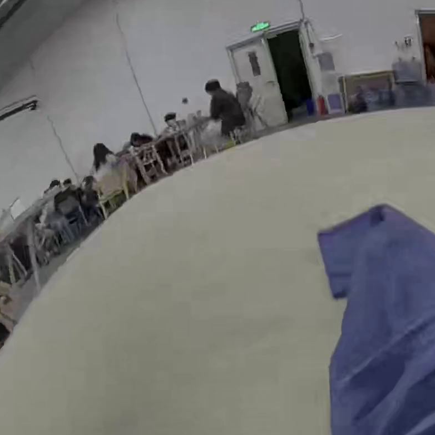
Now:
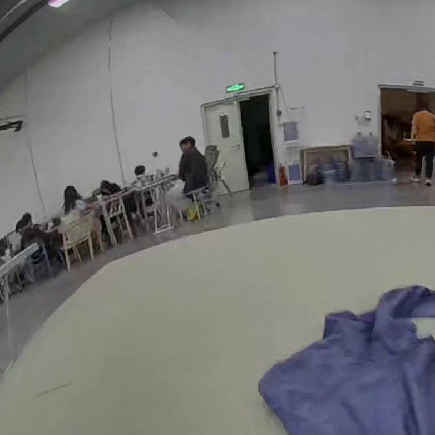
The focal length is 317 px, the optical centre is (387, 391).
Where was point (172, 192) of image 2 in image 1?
[206, 133]
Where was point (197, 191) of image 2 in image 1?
[234, 129]
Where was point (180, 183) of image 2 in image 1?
[214, 123]
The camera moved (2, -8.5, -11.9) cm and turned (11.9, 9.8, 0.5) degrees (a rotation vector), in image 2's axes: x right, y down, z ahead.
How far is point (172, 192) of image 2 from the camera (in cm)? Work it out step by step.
Same point in image 1: (206, 133)
Lens distortion: too large to triangulate
Estimated depth ≈ 315.0 cm
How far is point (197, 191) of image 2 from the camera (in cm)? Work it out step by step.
Same point in image 1: (234, 129)
Lens distortion: too large to triangulate
Estimated depth ≈ 327.5 cm
